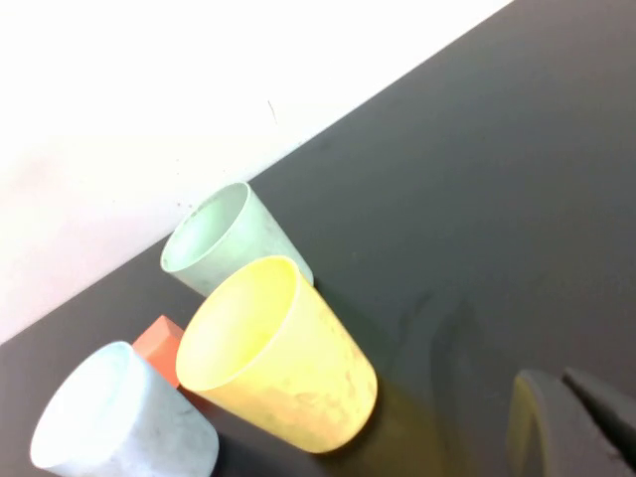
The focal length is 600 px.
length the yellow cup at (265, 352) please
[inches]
4.0
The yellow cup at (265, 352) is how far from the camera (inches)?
10.1
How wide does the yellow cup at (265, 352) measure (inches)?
2.7
